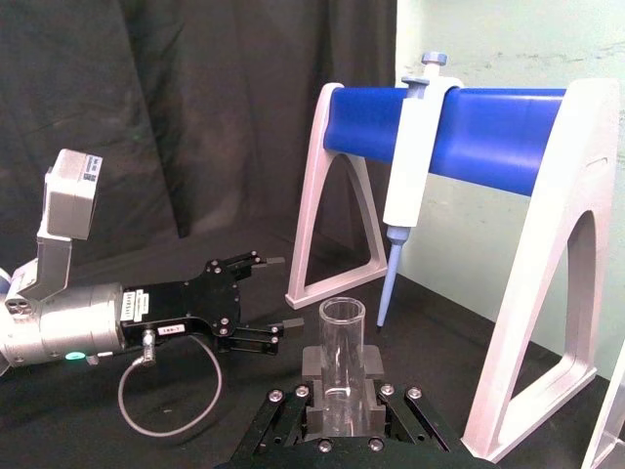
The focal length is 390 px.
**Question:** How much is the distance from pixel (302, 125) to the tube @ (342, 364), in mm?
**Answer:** 696 millimetres

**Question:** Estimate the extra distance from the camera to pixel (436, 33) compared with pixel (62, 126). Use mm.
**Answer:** 130 millimetres

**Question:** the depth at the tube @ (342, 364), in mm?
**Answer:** 142 millimetres

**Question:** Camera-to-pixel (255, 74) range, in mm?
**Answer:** 709 millimetres

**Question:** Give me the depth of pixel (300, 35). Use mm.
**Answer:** 710 millimetres

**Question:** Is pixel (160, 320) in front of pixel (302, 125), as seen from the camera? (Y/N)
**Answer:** Y

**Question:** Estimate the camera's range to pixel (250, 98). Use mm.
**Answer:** 722 millimetres

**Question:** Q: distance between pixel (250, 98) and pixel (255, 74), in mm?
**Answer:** 43 millimetres

